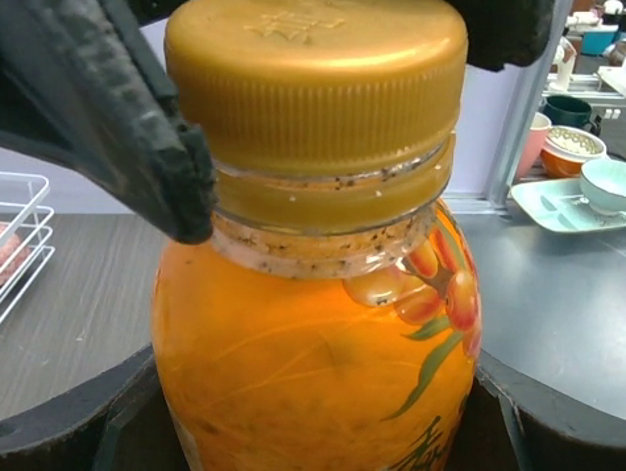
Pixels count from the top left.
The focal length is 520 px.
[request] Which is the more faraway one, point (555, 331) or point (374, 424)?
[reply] Point (555, 331).
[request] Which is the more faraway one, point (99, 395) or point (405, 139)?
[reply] Point (99, 395).
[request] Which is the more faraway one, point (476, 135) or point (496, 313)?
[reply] Point (476, 135).
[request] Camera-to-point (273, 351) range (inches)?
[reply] About 3 in.
